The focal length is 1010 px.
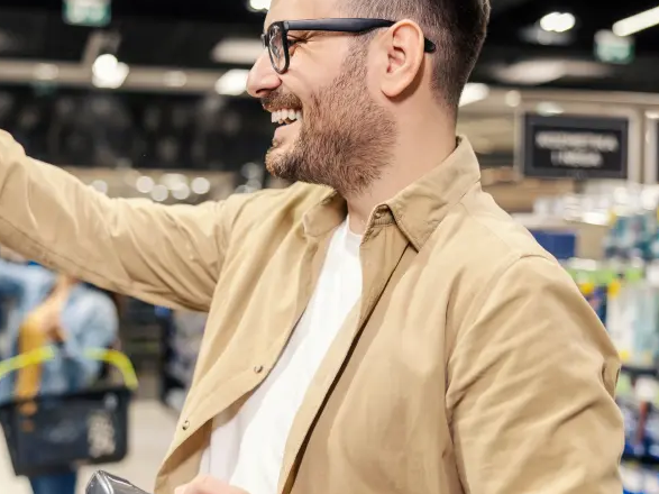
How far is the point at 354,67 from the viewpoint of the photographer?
1429mm

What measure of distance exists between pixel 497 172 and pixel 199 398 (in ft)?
41.8

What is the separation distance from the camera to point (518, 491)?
3.74ft

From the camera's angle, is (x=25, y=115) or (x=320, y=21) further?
(x=25, y=115)

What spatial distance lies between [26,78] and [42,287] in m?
6.16

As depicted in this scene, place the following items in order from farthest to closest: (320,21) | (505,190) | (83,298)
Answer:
(505,190), (83,298), (320,21)

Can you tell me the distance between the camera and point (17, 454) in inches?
161

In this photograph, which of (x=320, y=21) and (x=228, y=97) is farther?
(x=228, y=97)

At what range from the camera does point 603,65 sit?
403 inches

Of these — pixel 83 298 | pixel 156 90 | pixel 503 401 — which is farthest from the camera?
pixel 156 90

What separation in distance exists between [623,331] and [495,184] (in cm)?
919

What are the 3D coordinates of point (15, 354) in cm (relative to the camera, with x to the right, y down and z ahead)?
(-148, 50, 472)

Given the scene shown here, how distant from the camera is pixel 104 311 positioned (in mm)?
4501

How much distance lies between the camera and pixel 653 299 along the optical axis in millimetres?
4337

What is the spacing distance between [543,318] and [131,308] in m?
13.8

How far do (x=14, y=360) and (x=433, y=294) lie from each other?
3203 mm

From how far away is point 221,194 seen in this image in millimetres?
14756

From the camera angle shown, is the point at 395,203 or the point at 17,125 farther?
the point at 17,125

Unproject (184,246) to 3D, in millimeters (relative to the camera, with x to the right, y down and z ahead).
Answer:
(-258, -1, 1798)

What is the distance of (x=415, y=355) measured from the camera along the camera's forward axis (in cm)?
126

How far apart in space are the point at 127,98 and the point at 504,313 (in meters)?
8.55

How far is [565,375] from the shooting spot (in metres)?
1.16

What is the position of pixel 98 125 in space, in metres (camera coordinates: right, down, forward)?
(-2.09, -1.10, 9.13)
